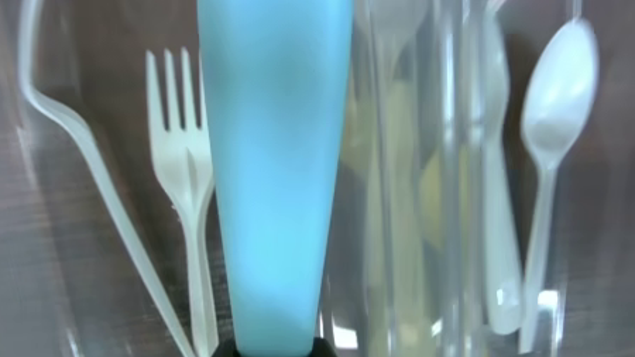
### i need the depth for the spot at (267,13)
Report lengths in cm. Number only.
6.4

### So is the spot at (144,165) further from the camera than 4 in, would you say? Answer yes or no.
yes

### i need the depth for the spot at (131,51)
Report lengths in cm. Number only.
17.7

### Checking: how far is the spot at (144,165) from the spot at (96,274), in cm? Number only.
5.1

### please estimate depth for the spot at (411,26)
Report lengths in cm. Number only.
20.8

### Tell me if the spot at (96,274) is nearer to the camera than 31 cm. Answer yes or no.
yes

